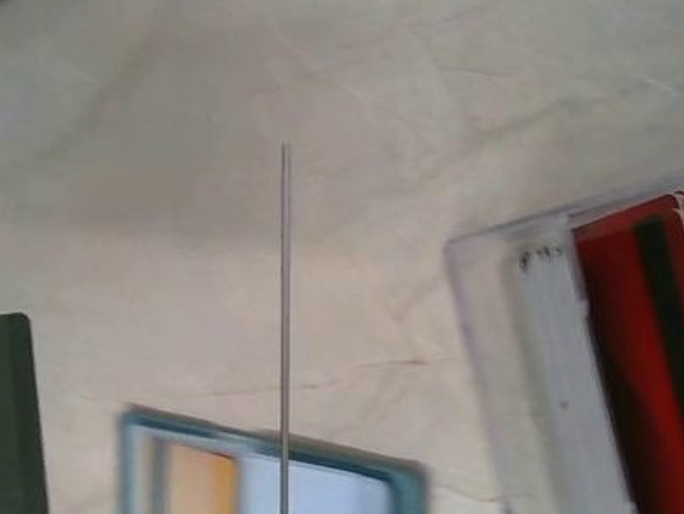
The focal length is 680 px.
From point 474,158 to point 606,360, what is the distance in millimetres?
83

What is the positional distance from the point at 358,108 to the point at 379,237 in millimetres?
48

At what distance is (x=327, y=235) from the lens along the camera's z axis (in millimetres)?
265

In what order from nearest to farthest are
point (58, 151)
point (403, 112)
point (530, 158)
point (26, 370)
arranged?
point (26, 370) < point (530, 158) < point (403, 112) < point (58, 151)

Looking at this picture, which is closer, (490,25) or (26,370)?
(26,370)

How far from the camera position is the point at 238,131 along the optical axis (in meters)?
0.285

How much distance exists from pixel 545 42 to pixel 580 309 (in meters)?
0.098

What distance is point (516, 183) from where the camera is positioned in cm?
22.9

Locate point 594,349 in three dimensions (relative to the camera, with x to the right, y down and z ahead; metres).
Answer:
(0.060, 0.022, 0.167)

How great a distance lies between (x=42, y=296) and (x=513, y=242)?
252 millimetres

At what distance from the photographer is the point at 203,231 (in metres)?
0.296

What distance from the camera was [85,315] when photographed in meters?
0.338

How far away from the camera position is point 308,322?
270 millimetres

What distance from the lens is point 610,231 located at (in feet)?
0.561

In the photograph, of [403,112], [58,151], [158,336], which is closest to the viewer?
[403,112]

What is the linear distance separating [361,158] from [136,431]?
173 mm

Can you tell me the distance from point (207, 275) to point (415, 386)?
0.346 ft

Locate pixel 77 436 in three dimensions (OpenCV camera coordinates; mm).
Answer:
(-140, 95, 344)

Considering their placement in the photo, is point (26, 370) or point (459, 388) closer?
point (26, 370)

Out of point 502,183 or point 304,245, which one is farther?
point 304,245

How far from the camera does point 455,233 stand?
0.239 meters

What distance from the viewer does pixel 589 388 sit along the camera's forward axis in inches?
6.48

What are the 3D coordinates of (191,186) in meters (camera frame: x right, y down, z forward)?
(-0.066, -0.031, 0.298)
